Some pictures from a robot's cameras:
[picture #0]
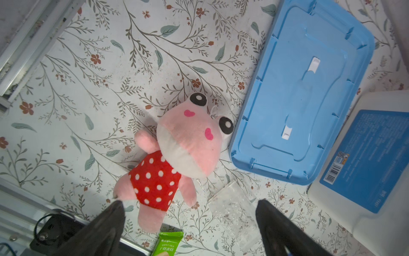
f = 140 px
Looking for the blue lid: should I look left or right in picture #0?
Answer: right
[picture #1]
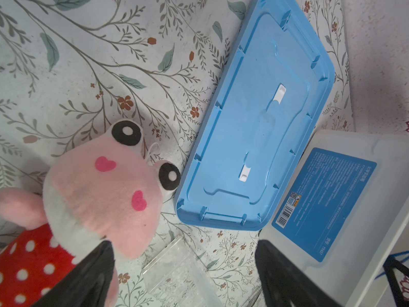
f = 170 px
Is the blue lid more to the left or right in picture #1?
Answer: right
